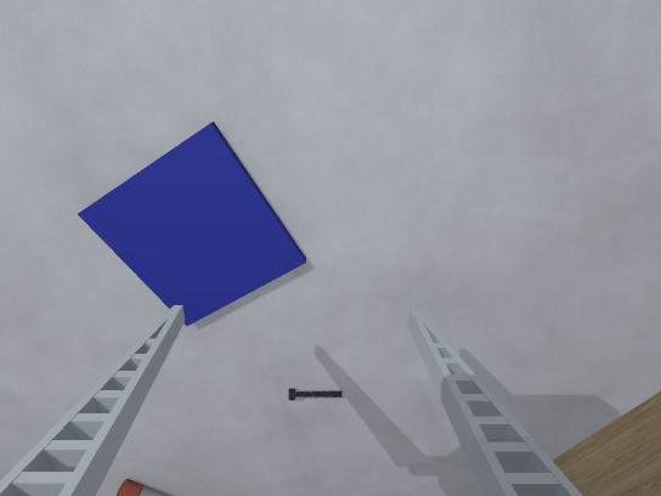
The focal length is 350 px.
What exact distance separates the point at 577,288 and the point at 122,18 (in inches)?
10.88

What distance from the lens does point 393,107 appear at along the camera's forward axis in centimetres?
16.4

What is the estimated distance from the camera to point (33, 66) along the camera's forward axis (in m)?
0.143

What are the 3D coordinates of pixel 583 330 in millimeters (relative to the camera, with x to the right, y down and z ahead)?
(165, 54, 235)

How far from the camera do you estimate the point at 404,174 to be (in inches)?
7.03

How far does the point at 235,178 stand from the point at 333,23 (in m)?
0.079

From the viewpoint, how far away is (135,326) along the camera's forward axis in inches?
8.09

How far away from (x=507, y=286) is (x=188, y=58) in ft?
0.684

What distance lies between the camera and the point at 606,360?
0.820ft

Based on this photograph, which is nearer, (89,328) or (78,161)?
(78,161)

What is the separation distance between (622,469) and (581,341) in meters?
2.455

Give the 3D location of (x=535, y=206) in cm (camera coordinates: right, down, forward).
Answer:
(10.9, -2.2, 19.3)

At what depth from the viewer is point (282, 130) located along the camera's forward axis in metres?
0.164

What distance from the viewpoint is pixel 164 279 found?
186 millimetres

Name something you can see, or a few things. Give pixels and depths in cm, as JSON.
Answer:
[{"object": "tile", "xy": [196, 227], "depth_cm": 17.5}, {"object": "bolt", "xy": [315, 394], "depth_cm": 23.6}]

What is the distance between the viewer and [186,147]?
0.157 m

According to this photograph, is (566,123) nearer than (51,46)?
No
